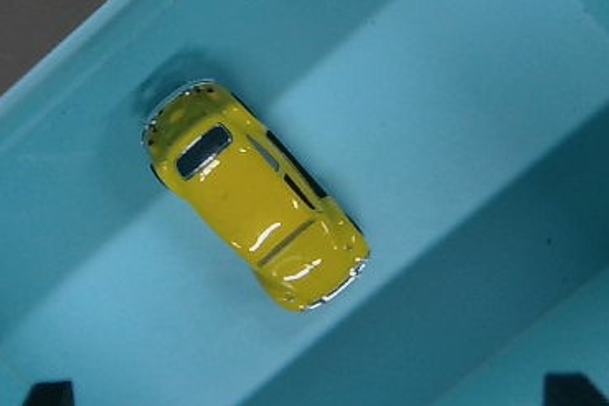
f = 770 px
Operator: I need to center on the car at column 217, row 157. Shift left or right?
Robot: Left, that's it.
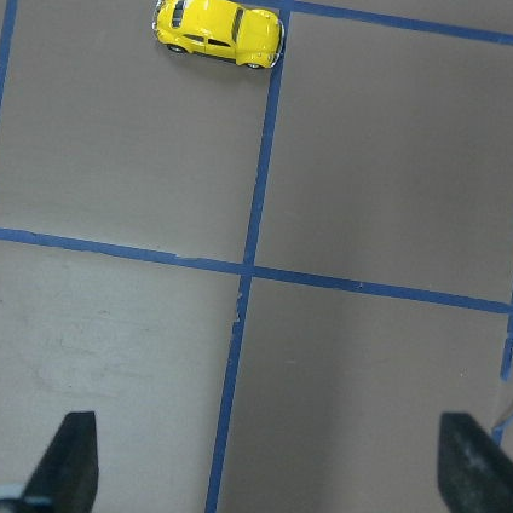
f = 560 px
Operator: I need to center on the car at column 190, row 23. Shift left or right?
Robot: Left, that's it.
